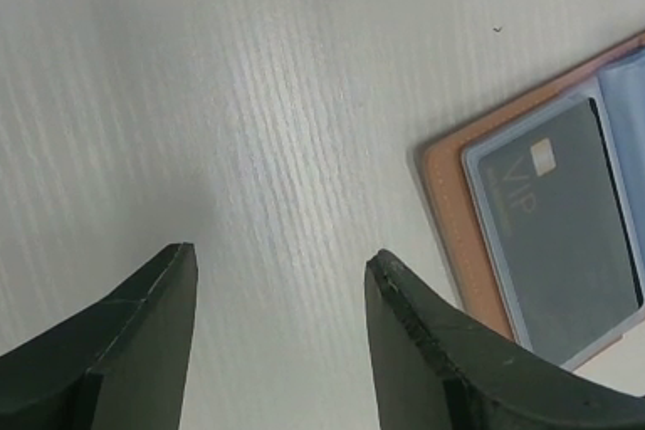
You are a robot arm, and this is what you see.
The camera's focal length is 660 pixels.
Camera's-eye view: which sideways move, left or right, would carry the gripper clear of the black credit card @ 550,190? left
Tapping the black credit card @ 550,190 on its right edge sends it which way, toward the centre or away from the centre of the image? toward the centre
